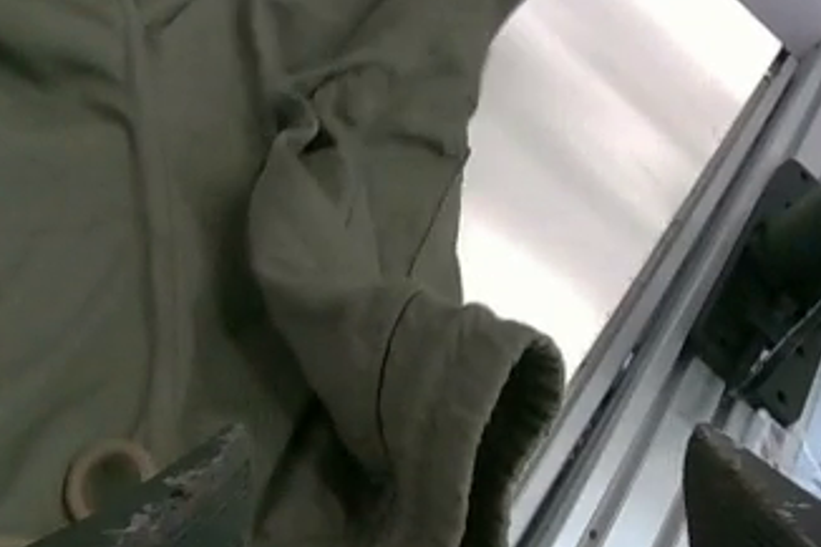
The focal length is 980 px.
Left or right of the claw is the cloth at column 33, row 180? I'm going with left.
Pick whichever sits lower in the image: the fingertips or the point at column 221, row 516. The point at column 221, row 516 is lower in the image.
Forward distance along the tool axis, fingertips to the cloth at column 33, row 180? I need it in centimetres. Approximately 17.5 centimetres.
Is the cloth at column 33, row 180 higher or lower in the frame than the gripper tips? In the frame, the cloth at column 33, row 180 appears higher than the gripper tips.
